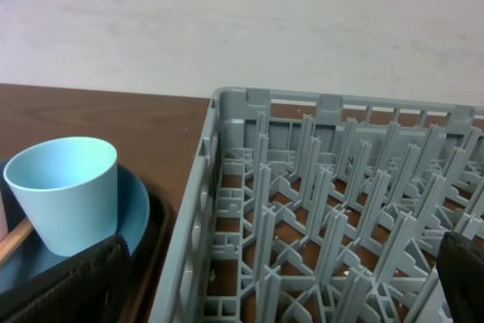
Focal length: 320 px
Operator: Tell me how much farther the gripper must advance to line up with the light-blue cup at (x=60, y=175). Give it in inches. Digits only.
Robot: 6.6
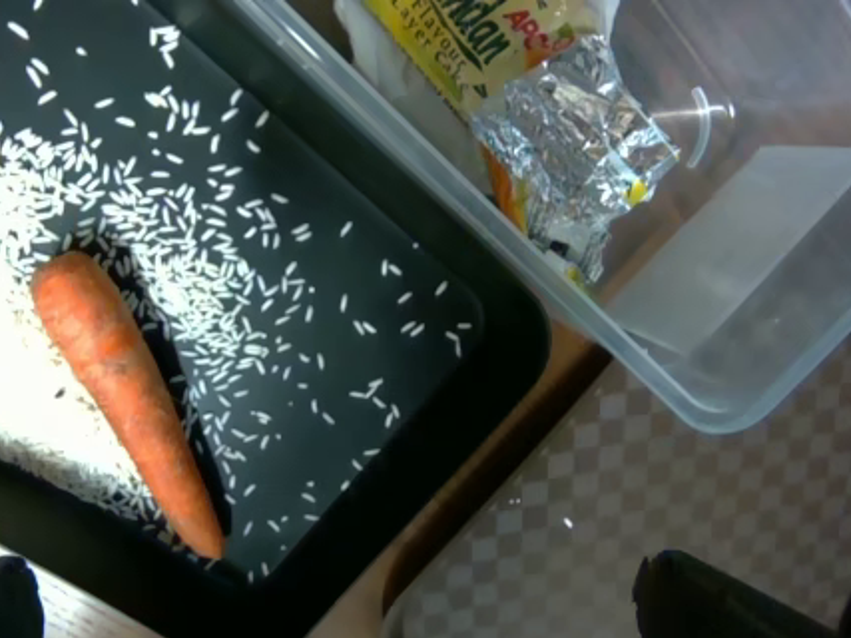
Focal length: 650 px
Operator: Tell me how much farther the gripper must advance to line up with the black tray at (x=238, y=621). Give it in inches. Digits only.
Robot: 5.1
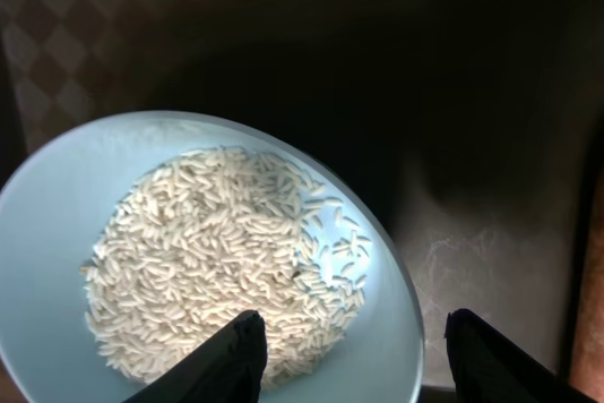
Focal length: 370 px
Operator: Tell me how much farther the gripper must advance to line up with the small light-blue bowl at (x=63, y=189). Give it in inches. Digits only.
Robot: 0.8
